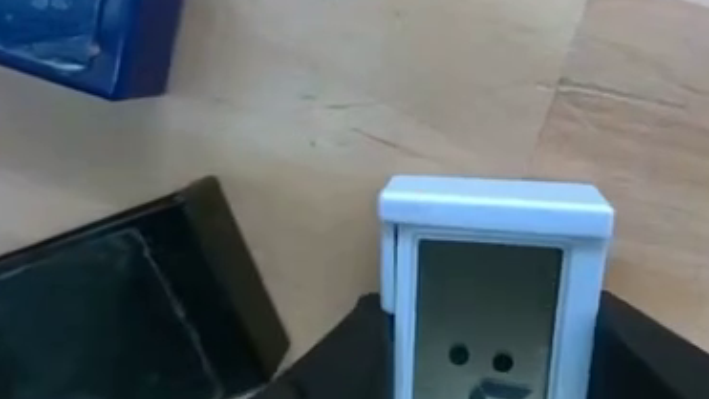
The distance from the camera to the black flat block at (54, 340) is 10.5cm.
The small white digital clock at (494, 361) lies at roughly 9.7cm from the camera.
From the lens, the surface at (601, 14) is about 9.8cm away.
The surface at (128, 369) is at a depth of 10.4cm.
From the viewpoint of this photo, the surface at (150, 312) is 10.2cm away.
